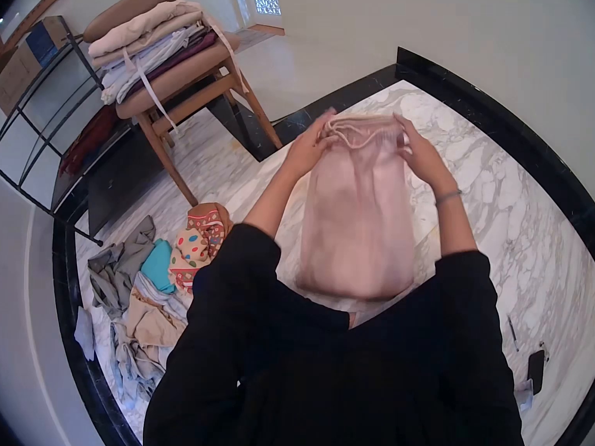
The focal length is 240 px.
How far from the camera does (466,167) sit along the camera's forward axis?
73.5 centimetres

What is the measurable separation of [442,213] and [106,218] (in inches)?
51.35

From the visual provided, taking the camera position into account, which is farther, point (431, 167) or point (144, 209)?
point (144, 209)

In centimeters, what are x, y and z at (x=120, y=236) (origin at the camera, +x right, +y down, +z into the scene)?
(-80.6, 6.6, 86.3)

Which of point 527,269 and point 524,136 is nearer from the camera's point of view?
point 527,269

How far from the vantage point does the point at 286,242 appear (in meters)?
0.739

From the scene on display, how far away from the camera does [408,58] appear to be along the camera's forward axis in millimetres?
982

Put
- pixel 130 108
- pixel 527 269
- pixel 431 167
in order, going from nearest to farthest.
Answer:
pixel 431 167 → pixel 130 108 → pixel 527 269

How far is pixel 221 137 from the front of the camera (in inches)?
38.73

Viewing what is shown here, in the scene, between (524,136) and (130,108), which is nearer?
(130,108)

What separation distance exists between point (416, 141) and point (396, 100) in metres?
0.747

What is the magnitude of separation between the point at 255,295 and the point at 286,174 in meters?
0.220

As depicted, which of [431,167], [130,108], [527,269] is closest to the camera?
[431,167]

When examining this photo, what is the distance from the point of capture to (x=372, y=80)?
1.042m

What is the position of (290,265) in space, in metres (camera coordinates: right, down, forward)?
(-0.023, 0.127, 0.710)

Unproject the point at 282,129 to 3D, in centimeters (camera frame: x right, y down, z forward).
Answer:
(-7.0, -41.2, 99.2)

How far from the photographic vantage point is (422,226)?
683 millimetres

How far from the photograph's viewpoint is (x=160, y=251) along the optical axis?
74.8 centimetres

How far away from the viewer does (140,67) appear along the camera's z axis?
1.329ft

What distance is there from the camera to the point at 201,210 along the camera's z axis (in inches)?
32.27

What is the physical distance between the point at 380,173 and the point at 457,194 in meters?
0.188

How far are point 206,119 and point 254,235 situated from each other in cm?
98.2

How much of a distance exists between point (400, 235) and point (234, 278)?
379 millimetres
